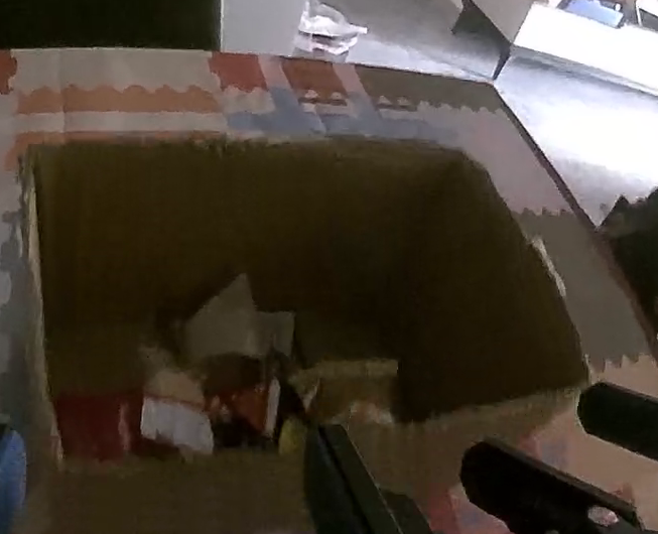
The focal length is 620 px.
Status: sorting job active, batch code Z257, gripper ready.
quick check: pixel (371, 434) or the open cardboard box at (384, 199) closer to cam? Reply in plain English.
Pixel (371, 434), by the look of it.
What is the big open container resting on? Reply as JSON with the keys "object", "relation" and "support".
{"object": "open box", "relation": "on", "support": "patterned cloth"}
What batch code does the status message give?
The batch code is Z257.
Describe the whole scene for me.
An open brown box with a few small items in the bottom sits on a surface with a colourful pattern. Dark gripper parts reach in from the lower right. Behind it there is a pale floor, with a white-topped piece of furniture at the upper right.
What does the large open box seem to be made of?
It seems to be made of cardboard.
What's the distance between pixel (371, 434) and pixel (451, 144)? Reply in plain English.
Just about 463 millimetres.
